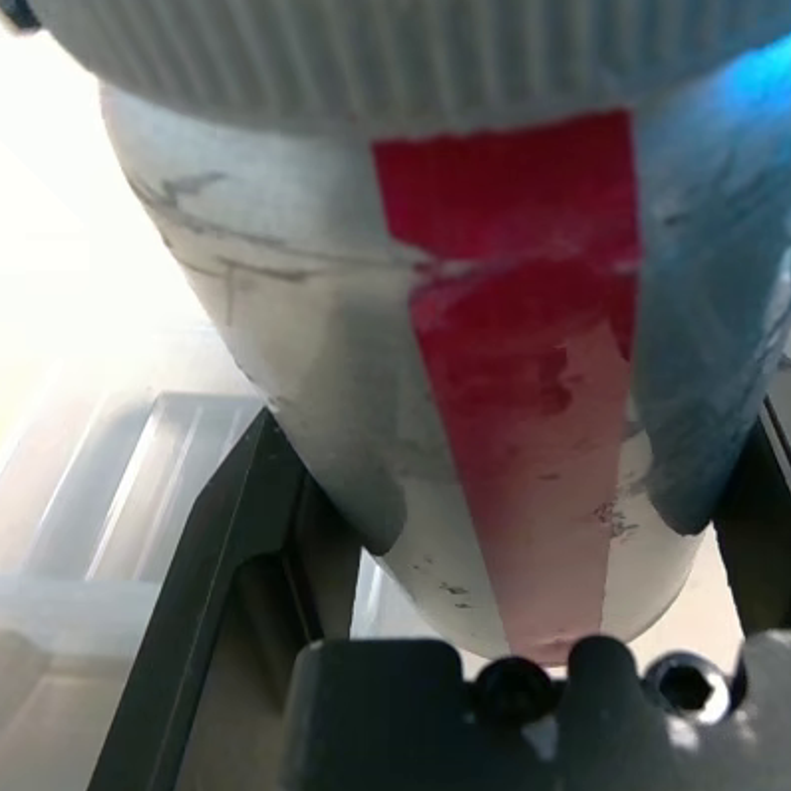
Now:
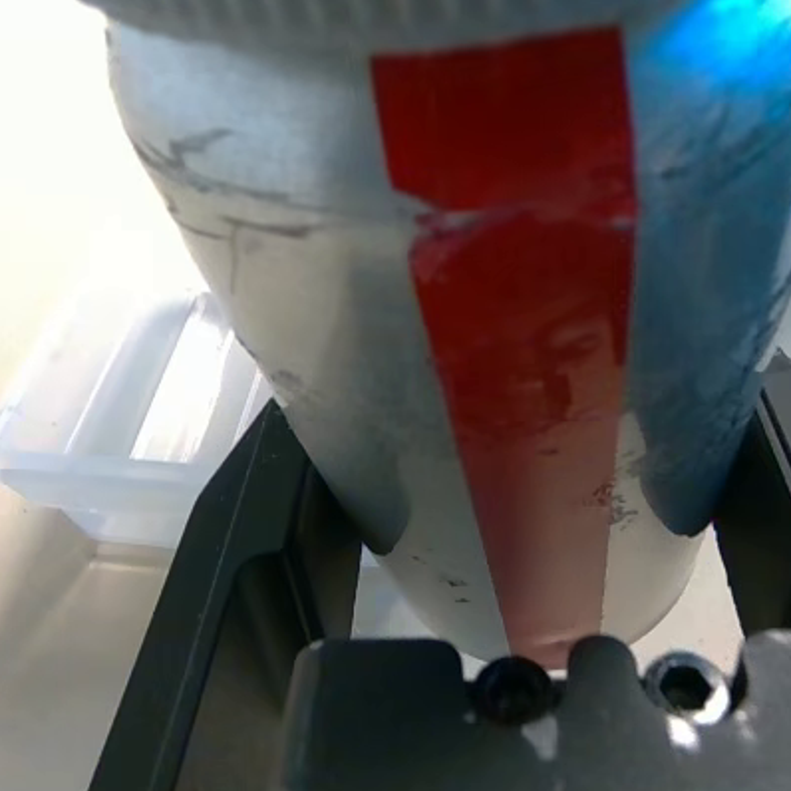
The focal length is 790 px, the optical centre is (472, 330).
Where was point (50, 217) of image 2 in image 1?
[14, 319]
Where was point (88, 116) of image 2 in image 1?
[54, 214]
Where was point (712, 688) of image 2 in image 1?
on the gripper
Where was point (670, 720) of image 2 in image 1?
on the gripper
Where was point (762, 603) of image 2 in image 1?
on the gripper
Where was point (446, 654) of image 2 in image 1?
on the gripper
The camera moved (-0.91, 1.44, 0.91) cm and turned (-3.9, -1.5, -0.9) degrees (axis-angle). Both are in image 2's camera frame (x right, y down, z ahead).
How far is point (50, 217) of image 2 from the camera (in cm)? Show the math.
Same point in image 1: (14, 319)
Lens distortion: small
Without the rotation = (14, 319) rotated by (3.9, 1.5, 0.9) degrees = (40, 259)
Parallax in y = 259 - 217 = 42 px
Pixels from centre = 259 - 330 = -71 px
Depth = (focal length * move down - pixels from centre * move ahead) / parallax = (790 * 1.44 - (-71) * 0.91) / 42 = (1137.6 - (-64.61)) / 42 = 1202.21 / 42 = 28.6 cm
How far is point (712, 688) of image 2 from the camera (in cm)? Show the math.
Same point in image 1: it moves with the camera, so can't triangulate
Estimated depth: about 6.0 cm
